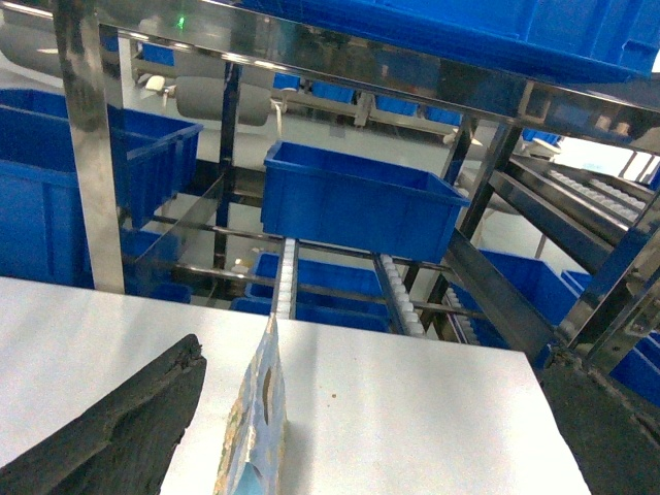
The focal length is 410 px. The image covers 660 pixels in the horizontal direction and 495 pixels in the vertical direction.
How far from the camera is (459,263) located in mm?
1047

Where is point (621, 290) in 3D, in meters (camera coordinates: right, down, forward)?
(0.394, 0.047, 0.571)

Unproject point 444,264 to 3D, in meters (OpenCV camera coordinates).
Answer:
(0.282, 0.021, 1.090)

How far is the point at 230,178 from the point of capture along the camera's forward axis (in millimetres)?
1175

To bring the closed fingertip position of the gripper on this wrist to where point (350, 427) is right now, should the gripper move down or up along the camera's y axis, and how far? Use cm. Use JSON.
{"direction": "down", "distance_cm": 15.9}

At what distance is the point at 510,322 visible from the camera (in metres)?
0.79

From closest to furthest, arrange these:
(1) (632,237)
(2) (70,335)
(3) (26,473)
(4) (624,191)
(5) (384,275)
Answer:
1. (3) (26,473)
2. (2) (70,335)
3. (1) (632,237)
4. (5) (384,275)
5. (4) (624,191)

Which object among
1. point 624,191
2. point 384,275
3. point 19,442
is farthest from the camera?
point 624,191

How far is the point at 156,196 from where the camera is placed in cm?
88.0

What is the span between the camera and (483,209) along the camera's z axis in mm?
1167

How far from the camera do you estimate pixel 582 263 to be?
78.4 cm

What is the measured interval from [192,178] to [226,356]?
2.641 ft

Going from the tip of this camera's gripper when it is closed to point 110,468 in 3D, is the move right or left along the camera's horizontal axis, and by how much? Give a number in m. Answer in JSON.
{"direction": "left", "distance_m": 0.047}

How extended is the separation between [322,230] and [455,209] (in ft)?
1.01

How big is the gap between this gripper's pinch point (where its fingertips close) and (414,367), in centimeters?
45.7

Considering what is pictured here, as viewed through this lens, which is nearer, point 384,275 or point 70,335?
point 70,335

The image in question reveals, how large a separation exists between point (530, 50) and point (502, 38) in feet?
0.11

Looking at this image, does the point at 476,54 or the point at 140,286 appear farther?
the point at 140,286

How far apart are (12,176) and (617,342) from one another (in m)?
0.90

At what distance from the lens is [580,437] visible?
3.49 inches

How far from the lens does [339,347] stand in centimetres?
53.5

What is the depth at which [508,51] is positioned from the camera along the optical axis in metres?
0.37

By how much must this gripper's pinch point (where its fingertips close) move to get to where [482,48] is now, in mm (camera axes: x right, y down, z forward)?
(121, -211, 270)

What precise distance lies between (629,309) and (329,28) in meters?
0.57

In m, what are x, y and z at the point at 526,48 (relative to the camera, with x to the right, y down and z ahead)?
(0.165, -0.183, 0.360)

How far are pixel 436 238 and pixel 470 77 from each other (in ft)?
2.04
